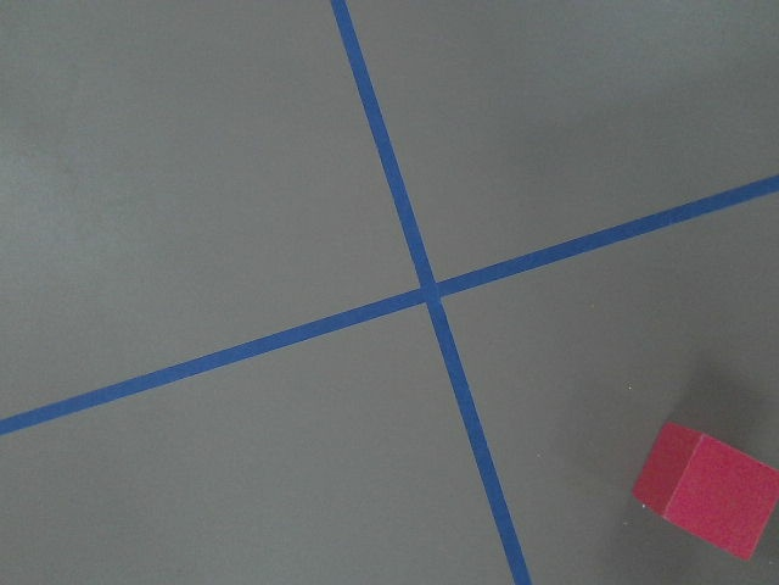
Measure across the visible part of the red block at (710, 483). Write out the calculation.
Real span ≈ 5.1 cm
Endpoints: (686, 532), (729, 446)
Span in the image = √((729 - 686)² + (532 - 446)²) = 96 px
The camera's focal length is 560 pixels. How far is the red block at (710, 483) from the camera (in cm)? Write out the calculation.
Depth = focal length × real span / span in the image = 560 × 5.1 / 96 = 29.8 cm
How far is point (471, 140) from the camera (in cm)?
37.7
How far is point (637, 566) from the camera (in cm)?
34.8
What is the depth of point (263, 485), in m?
0.37
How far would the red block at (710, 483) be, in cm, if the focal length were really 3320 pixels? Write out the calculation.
Depth = focal length × real span / span in the image = 3320 × 5.1 / 96 = 176.4 cm
